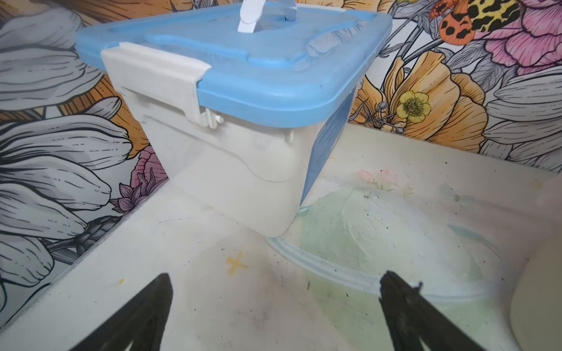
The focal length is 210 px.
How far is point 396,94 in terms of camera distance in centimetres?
41.1

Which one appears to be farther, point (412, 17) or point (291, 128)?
point (412, 17)

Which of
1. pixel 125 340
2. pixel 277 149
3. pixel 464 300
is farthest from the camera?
pixel 464 300

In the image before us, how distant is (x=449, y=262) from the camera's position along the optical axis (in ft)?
0.787

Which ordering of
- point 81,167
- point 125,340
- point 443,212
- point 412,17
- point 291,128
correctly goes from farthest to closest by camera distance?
point 412,17 > point 443,212 > point 81,167 > point 291,128 > point 125,340

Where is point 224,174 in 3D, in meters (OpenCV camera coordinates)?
(-0.056, -0.001, 0.207)

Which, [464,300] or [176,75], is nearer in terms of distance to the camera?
[176,75]

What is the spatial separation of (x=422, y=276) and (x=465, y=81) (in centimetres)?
33.0

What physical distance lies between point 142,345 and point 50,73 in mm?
247

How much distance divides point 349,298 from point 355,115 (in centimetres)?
36.0

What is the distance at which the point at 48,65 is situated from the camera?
188 millimetres

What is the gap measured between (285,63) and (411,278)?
0.768 feet

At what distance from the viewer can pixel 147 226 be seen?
25.6 centimetres

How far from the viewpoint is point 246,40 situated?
183 mm

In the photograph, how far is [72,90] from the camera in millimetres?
209

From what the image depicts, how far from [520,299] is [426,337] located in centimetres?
21.2

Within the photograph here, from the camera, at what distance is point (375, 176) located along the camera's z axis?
0.330 meters

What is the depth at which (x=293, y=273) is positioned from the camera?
227mm

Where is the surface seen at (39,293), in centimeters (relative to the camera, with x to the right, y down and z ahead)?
(-26.2, 11.9, 23.3)

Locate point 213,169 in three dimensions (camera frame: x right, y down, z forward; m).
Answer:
(-0.067, -0.006, 0.212)

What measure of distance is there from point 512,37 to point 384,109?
192mm

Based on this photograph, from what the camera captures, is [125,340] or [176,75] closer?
[125,340]

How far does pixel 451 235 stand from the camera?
0.264 m
